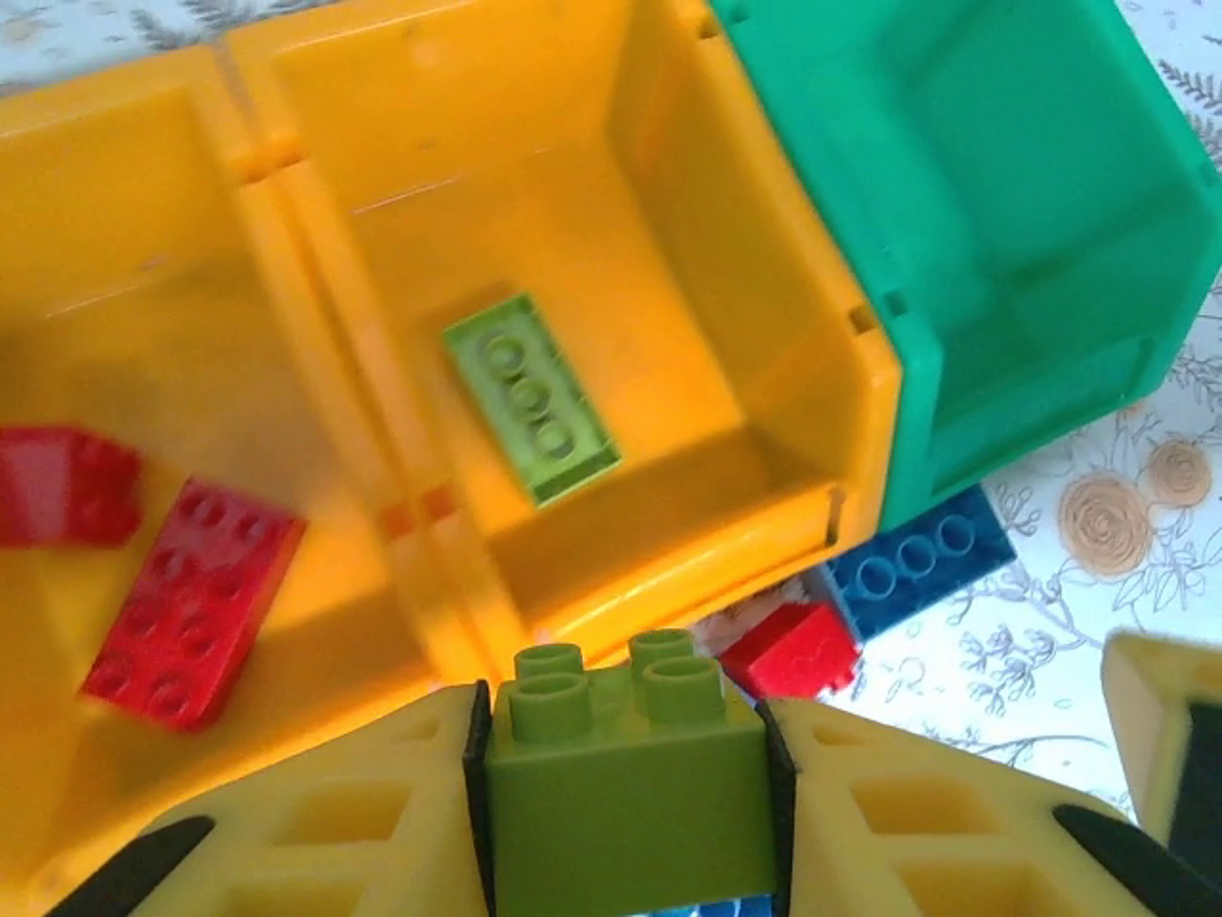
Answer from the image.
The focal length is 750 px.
- Suppose someone insists the lime green brick at [625, 768] is not farther from the camera than the red lego at [180, 639]. Are they right or wrong?
= right
- On a slide of this picture viewed from its printed side, which way from the red lego at [180, 639] is the lime green brick at [625, 768], right or left?
= right
- If this photo is mirrored horizontally, which side of the lime green brick at [625, 768] will the red lego at [180, 639] be on, right or left?
= right
- If a grayscale depth render shows close things white and distant things black, which would be blacker, the red lego at [180, 639] or the lime green brick at [625, 768]?
= the red lego
